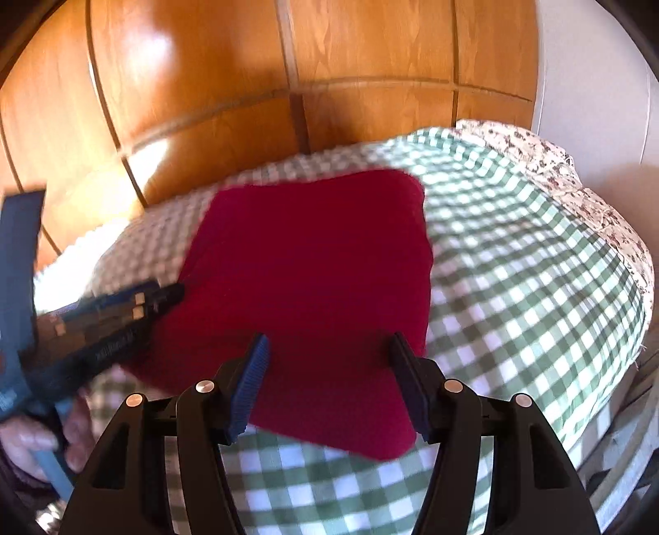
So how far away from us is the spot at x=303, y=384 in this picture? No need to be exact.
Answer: ~12cm
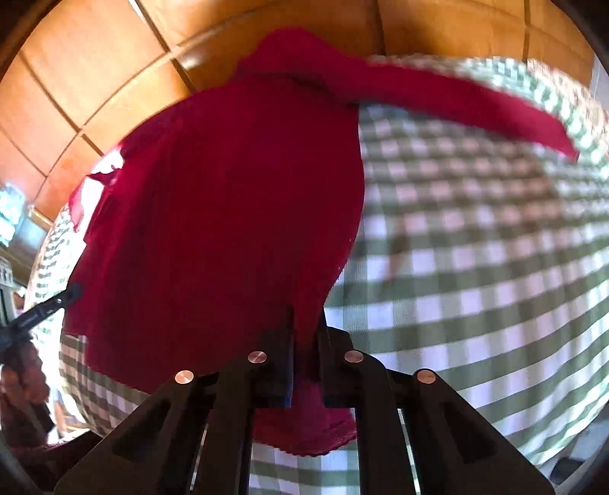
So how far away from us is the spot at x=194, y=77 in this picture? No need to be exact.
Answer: ~35cm
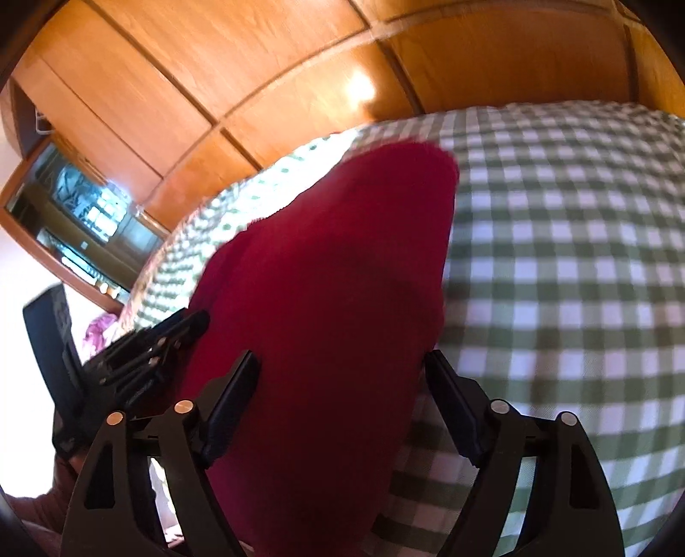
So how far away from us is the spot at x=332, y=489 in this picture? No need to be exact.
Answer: ~8cm
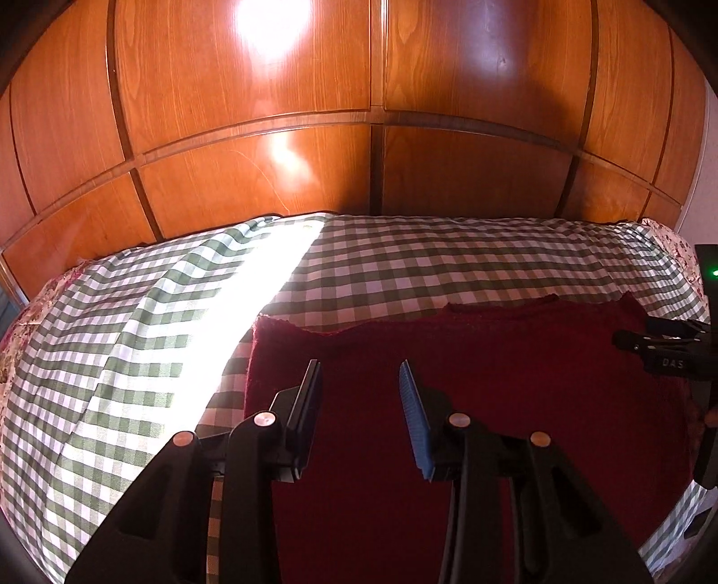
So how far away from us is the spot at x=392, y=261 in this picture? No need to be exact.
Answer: ~29cm
